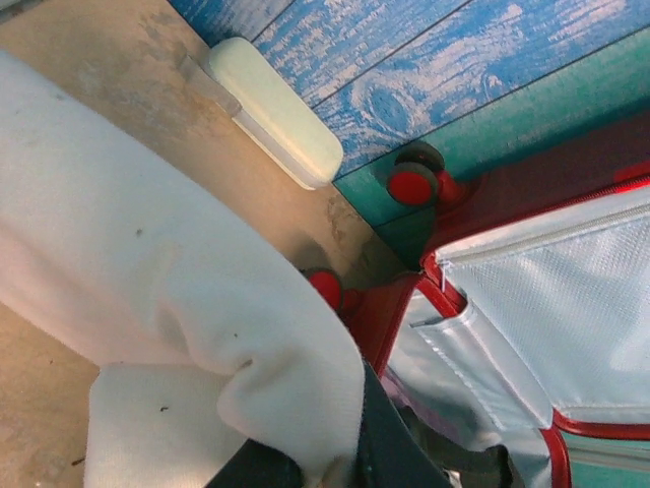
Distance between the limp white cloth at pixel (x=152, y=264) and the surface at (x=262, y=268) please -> ~2.8 cm
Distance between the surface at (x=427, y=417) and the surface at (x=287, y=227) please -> ~30.4 cm
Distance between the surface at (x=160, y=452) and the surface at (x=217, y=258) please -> ~4.9 cm
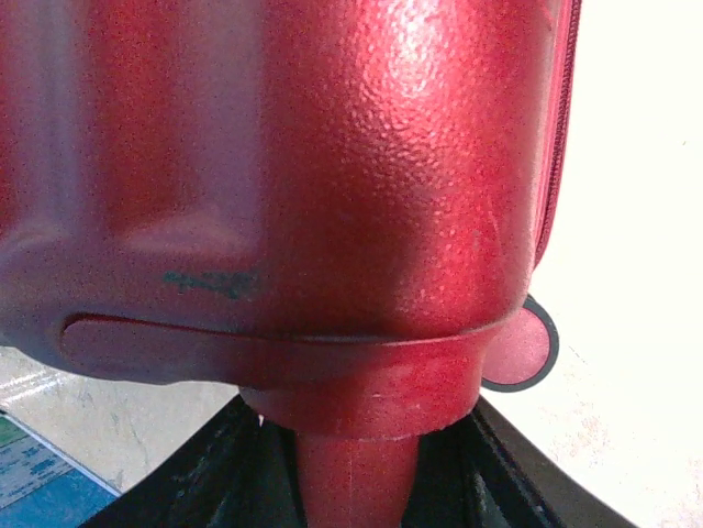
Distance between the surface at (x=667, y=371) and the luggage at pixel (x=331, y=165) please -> ~28.0 cm
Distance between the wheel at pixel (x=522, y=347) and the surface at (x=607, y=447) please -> ~7.9 cm
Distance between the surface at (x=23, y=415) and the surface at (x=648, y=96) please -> ~61.2 cm
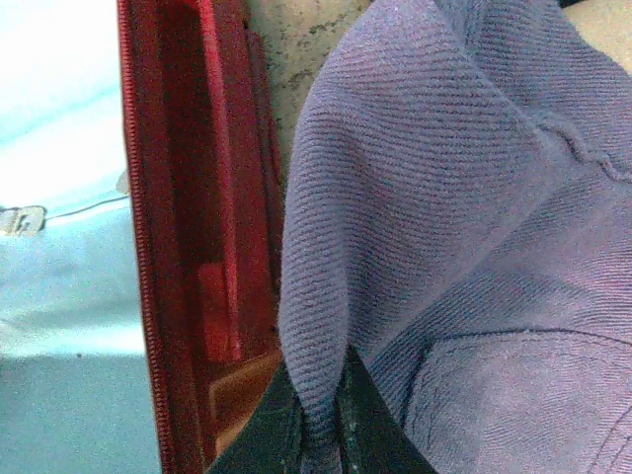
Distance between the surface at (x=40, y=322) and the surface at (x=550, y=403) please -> ~40.2 cm
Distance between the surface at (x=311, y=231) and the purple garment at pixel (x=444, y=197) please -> ~4.5 cm
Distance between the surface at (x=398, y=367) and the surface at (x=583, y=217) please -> ~10.5 cm
